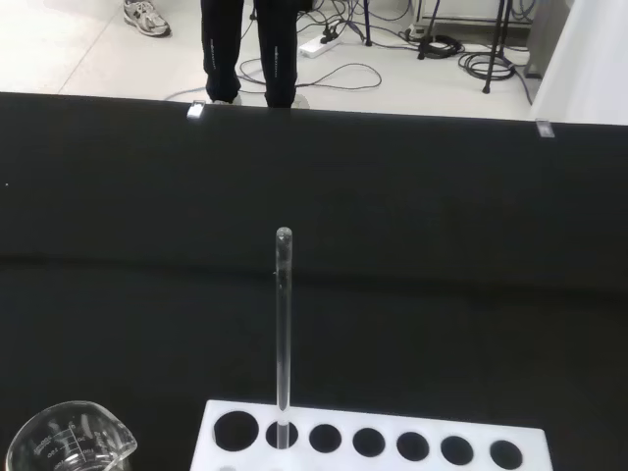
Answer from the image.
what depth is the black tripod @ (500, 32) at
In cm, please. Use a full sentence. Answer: The camera is separated from the black tripod @ (500, 32) by 261 centimeters.
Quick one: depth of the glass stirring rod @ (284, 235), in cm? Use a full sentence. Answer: The scene depth at the glass stirring rod @ (284, 235) is 30 centimeters.
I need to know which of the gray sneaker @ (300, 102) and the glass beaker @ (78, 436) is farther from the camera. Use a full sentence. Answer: Measured from the camera, the farther of the gray sneaker @ (300, 102) and the glass beaker @ (78, 436) is the gray sneaker.
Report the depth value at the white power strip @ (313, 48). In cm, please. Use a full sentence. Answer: The depth of the white power strip @ (313, 48) is 263 centimeters.
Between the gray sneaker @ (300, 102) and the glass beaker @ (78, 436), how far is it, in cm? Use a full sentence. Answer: The real-world distance between the glass beaker @ (78, 436) and the gray sneaker @ (300, 102) is approximately 202 centimeters.
